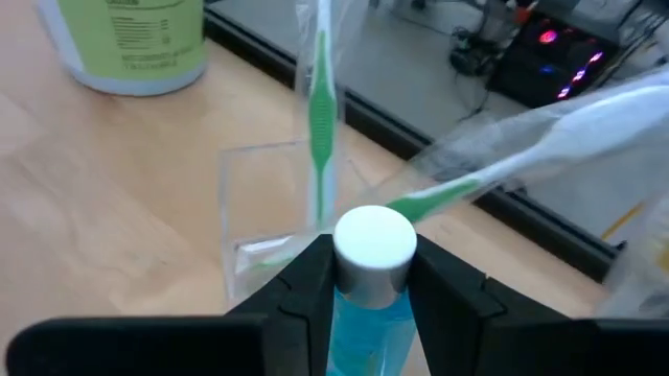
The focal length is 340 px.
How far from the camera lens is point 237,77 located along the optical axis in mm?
298

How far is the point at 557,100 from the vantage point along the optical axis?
199.3cm

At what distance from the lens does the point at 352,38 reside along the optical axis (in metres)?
2.12

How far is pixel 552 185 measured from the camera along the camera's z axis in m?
1.67

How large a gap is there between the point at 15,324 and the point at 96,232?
0.05 metres

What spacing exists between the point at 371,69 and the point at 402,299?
2007mm

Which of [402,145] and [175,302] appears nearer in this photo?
[175,302]

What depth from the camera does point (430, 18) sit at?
2.57 m

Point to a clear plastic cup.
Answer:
(261,209)

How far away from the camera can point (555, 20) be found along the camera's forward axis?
1800 mm

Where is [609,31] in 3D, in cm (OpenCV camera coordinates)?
(146.8, -84.5, 179.6)

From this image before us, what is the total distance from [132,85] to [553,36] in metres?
2.23

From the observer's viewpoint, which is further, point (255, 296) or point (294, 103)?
point (294, 103)

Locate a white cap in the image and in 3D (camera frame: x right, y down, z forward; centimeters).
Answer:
(374, 245), at (1.0, 1.5, 8.9)

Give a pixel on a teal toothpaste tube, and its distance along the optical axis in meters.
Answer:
(368,313), 0.104 meters

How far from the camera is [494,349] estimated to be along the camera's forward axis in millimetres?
55

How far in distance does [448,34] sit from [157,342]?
9.263 ft

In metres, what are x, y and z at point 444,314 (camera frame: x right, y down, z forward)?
(0.024, 0.028, 0.074)

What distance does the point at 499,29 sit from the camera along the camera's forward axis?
7.748ft

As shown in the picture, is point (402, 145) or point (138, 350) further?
point (402, 145)
